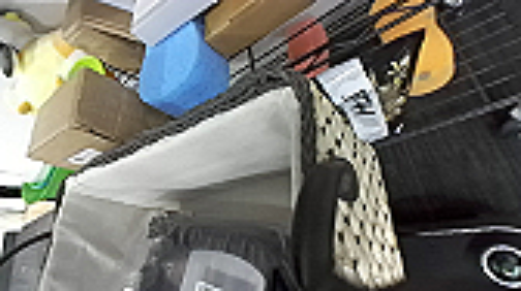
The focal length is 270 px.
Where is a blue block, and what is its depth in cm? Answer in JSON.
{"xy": [184, 72], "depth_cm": 32.9}
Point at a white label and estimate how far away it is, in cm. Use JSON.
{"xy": [345, 78], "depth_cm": 40.3}
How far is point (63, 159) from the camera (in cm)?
40.8
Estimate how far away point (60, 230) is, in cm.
36.6
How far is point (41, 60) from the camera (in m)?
0.584
